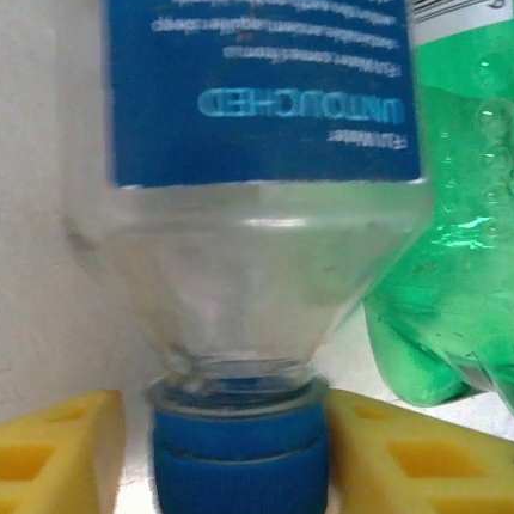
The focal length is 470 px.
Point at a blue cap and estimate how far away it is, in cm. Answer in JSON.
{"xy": [225, 470], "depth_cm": 6.4}
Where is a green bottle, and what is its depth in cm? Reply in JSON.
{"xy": [490, 305], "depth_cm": 8.1}
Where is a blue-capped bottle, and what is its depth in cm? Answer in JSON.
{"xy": [246, 183], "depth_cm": 5.3}
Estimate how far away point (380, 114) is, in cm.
5.8
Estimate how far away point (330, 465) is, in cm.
8.0
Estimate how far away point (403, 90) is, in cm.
6.0
